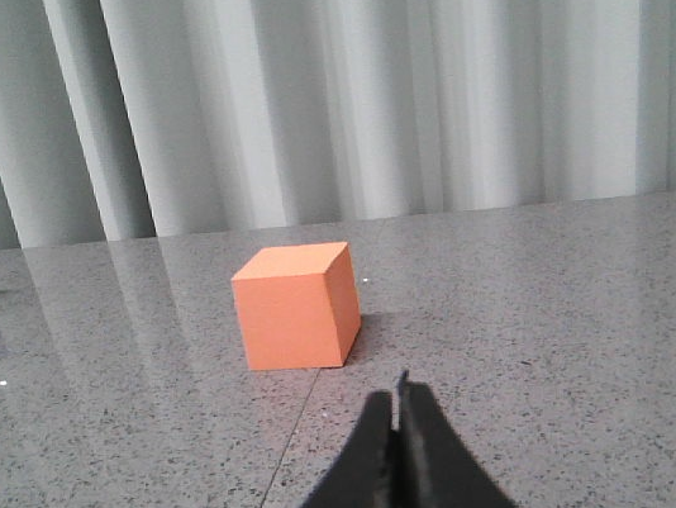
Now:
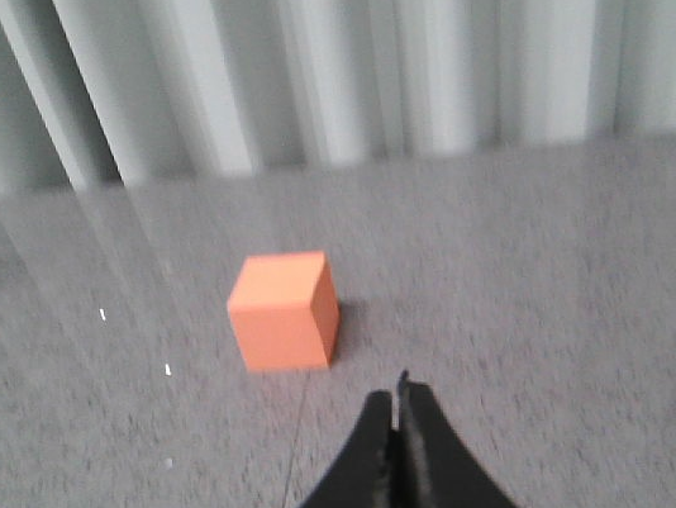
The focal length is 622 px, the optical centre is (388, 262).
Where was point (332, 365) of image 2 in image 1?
[346, 365]
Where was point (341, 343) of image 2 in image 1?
[359, 348]
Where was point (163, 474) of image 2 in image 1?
[128, 461]
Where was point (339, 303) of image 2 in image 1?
[362, 315]
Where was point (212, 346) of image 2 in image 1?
[213, 351]
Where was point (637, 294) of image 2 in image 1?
out of view
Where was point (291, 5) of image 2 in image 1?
[336, 59]
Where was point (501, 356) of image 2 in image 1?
[550, 357]
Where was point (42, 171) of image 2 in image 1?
[79, 228]
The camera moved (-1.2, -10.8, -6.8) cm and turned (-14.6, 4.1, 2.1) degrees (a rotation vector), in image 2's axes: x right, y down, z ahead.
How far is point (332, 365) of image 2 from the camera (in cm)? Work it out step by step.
Match in image 1: (346, 365)
Lens distortion: small
Corrected for the turn = (346, 365) rotated by (14.6, -4.1, -2.1) degrees = (302, 208)
Parallax in y = 208 − 365 = -157 px
Pixels from centre = 208 − 262 = -54 px
Depth = (focal length × move down − pixels from centre × move ahead) / parallax = (622 × (-10.8) − (-54) × (-6.8)) / (-157) = (-6717.6 − 367.2) / (-157) = -7084.8 / (-157) = 45.1 cm
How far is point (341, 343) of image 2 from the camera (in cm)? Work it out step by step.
Match in image 1: (359, 348)
Lens distortion: small
Corrected for the turn = (359, 348) rotated by (14.6, -4.1, -2.1) degrees = (314, 190)
Parallax in y = 190 − 343 = -153 px
Pixels from centre = 190 − 262 = -72 px
Depth = (focal length × move down − pixels from centre × move ahead) / parallax = (622 × (-10.8) − (-72) × (-6.8)) / (-153) = (-6717.6 − 489.6) / (-153) = -7207.2 / (-153) = 47.1 cm
